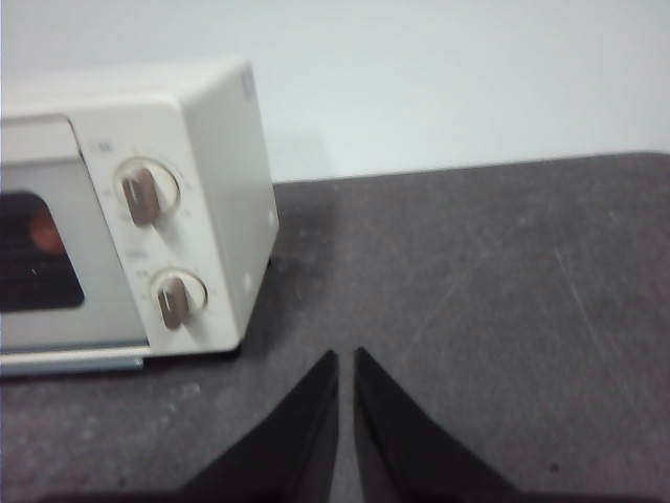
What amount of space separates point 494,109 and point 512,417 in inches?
20.08

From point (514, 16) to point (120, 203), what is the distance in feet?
1.886

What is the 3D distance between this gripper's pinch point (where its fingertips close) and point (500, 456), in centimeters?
19.8

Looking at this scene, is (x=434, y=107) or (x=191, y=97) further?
(x=434, y=107)

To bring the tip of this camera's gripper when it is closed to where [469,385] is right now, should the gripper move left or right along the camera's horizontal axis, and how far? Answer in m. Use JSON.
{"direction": "right", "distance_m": 0.086}

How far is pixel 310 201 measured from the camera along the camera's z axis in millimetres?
655

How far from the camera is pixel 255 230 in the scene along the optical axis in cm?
40.0

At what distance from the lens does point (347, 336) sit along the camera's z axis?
15.09 inches

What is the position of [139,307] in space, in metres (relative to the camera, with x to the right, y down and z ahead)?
(-0.137, 0.039, 0.320)

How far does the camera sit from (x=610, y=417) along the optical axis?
293 mm

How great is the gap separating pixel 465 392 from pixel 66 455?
26.1cm

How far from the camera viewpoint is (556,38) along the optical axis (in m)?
0.644

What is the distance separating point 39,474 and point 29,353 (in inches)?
3.68

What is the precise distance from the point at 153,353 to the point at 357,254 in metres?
0.238

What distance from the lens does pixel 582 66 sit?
0.661 m

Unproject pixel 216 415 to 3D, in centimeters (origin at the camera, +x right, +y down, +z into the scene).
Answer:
(-8.6, 11.2, 32.0)

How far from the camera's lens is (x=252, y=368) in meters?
0.359

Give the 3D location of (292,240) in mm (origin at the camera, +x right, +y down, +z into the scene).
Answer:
(-59, -11, 551)

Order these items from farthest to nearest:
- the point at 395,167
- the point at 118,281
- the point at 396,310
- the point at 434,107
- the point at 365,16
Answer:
the point at 395,167
the point at 434,107
the point at 365,16
the point at 396,310
the point at 118,281

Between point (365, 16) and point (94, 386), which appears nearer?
point (94, 386)

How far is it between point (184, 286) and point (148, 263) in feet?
0.088

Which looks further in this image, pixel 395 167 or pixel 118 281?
pixel 395 167

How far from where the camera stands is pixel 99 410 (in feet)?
1.093

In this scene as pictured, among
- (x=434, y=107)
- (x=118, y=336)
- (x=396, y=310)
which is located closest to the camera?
(x=118, y=336)

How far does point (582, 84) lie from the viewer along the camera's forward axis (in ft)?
2.207

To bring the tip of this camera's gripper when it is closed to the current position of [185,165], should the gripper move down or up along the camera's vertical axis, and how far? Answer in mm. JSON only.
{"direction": "up", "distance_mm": 79}

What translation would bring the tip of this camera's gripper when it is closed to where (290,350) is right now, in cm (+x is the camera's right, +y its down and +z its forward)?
(-4.3, 5.0, 25.1)
